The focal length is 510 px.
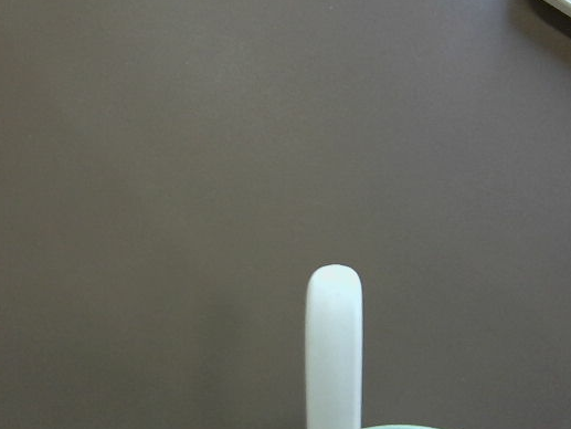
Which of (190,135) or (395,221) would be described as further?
(190,135)

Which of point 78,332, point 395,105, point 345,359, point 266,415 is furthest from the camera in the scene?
point 395,105

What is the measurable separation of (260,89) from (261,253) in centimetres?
9.7

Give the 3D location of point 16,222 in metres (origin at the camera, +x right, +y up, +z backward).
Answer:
(-0.148, -0.005, -0.281)

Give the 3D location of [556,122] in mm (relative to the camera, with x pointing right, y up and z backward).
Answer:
(142, 48, -266)

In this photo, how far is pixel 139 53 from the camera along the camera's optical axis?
0.310m

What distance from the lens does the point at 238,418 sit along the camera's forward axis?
0.236 metres

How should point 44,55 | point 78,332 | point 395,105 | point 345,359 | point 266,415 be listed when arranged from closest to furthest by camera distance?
point 345,359 → point 266,415 → point 78,332 → point 395,105 → point 44,55

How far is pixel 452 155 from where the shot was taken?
0.874ft

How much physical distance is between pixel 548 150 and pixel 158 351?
0.724 ft

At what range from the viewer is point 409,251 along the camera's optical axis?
252 millimetres

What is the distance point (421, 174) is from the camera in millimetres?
265

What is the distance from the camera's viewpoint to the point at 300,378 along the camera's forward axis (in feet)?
0.783

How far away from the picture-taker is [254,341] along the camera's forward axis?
24.6 cm

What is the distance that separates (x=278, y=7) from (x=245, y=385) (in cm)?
21.8

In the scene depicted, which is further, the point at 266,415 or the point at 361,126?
the point at 361,126

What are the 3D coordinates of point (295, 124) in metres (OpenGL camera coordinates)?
(0.006, 0.050, -0.282)

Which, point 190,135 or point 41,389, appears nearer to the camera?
point 41,389

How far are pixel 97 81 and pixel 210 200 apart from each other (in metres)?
0.108

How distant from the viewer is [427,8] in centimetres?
29.8

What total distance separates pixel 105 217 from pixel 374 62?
173 millimetres

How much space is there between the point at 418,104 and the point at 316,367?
0.175 metres

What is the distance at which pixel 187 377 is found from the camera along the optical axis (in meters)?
0.244
